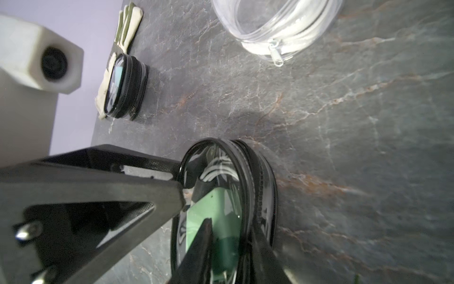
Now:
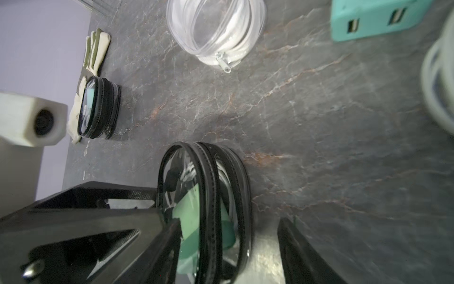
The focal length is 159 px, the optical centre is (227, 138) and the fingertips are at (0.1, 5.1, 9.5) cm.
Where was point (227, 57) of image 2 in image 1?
[282, 47]
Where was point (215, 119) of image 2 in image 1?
[254, 121]
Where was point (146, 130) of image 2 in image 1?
[171, 120]
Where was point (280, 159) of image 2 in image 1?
[343, 193]
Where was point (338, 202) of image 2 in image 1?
[437, 279]
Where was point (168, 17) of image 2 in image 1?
out of view
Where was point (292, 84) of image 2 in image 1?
[377, 93]
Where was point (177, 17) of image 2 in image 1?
out of view
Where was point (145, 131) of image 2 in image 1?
[170, 120]
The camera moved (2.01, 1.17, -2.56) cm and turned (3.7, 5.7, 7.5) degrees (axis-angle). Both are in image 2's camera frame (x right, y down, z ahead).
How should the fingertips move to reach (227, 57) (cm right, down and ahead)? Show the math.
Match in image 1: (282, 47)
Lens distortion: small
With the camera's turn undone = (282, 47) rotated by (-3.7, -5.7, -7.5) degrees = (252, 57)
Disparity in x = 252 - 227 = 25 px
Pixels from centre = 252 - 227 = 25 px
Depth = (focal length * move right - pixels from centre * move ahead) / disparity = (159 * 2.01 - 25 * (-2.56)) / 25 = (319.59 - (-64)) / 25 = 383.59 / 25 = 15.3 cm
Right of the camera ≈ -0.1 cm
Down from the camera ≈ -7.2 cm
From the fingertips = (right, down, depth) - fingertips = (-0.1, -7.2, 15.3) - (0.1, 5.1, 9.5) = (-0.2, -12.3, 5.8) cm
Would closing now pinch that exact spot? no
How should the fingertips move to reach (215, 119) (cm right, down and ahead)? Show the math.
Match in image 1: (254, 121)
Lens distortion: small
With the camera's turn undone = (254, 121) rotated by (-3.7, -5.7, -7.5) degrees = (236, 129)
Disparity in x = 236 - 215 = 21 px
Pixels from centre = 236 - 227 = 9 px
Depth = (focal length * move right - pixels from centre * move ahead) / disparity = (159 * 2.01 - 9 * (-2.56)) / 21 = (319.59 - (-23.04)) / 21 = 342.63 / 21 = 16.3 cm
Right of the camera ≈ -1.3 cm
Down from the camera ≈ -1.8 cm
From the fingertips = (right, down, depth) - fingertips = (-1.3, -1.8, 16.3) - (0.1, 5.1, 9.5) = (-1.4, -6.9, 6.8) cm
Would closing now pinch that exact spot? no
